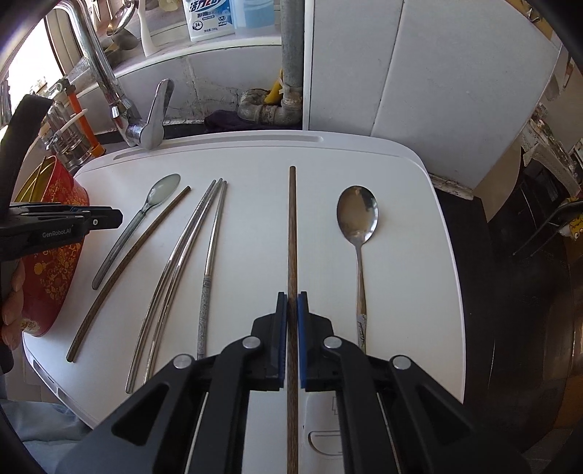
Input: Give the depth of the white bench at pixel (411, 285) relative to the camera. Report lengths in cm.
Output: 16.5 centimeters
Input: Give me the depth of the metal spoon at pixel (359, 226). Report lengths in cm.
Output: 17.9 centimeters
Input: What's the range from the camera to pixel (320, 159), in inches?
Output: 9.0 inches
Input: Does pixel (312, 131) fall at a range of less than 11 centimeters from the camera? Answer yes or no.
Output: No
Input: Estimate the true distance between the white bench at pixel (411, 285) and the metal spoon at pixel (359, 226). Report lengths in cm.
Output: 6.6 centimeters
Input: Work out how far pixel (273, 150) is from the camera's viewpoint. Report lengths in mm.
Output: 238 millimeters
